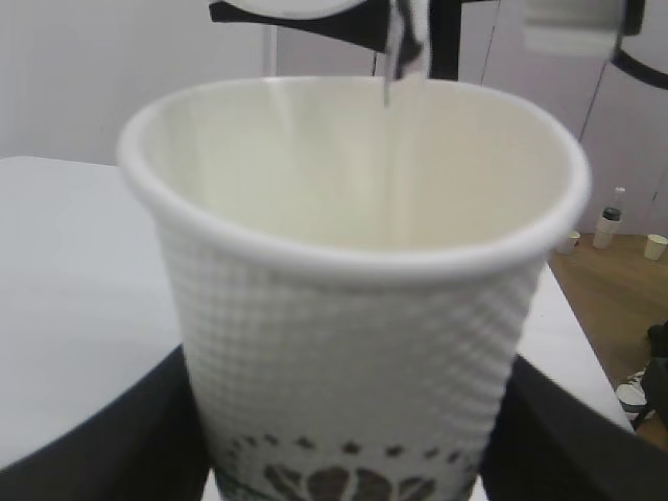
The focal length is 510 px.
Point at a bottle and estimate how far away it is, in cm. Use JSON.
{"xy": [611, 216], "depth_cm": 178.9}
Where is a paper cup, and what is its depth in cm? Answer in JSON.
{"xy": [658, 242], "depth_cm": 181.6}
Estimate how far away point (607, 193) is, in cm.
175.7
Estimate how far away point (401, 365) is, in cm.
6.4
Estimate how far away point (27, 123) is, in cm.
61.6
